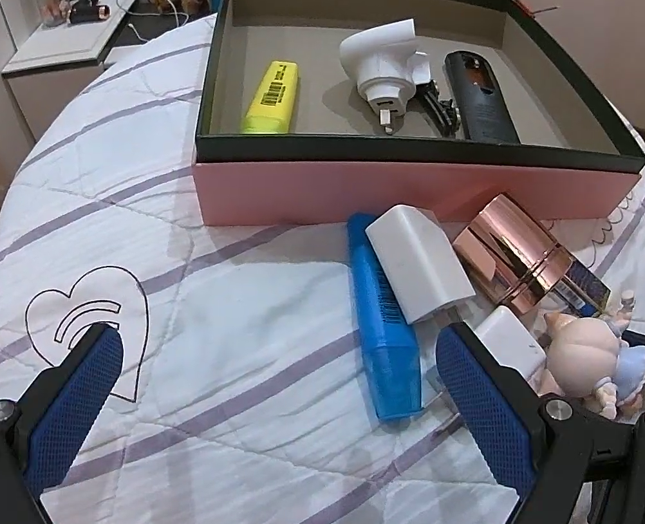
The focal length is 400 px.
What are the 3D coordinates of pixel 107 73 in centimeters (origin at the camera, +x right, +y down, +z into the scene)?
(-17.3, -15.2, 26.2)

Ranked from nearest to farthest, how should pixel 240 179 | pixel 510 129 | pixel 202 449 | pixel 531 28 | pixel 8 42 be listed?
pixel 202 449
pixel 240 179
pixel 510 129
pixel 531 28
pixel 8 42

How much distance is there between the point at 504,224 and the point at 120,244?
189 mm

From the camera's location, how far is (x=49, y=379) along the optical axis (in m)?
0.073

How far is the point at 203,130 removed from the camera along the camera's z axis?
161 mm

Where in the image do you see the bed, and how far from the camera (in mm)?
(260, 434), 150 mm

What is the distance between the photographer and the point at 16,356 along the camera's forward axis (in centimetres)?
14.4

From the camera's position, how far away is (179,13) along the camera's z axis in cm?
87.8

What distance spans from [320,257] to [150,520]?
0.145 m

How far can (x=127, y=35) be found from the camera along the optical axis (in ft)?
2.659

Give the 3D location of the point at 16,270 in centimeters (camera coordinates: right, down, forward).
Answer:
(-16.0, 1.0, 16.4)

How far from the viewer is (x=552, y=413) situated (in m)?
0.072

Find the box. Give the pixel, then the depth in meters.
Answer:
(414, 190), 0.192 meters

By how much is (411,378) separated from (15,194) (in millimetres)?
245

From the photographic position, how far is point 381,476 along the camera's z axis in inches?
5.80

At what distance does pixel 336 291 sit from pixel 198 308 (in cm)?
6.5

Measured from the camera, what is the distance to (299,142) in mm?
160

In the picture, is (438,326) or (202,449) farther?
(438,326)

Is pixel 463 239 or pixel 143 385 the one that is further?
pixel 463 239
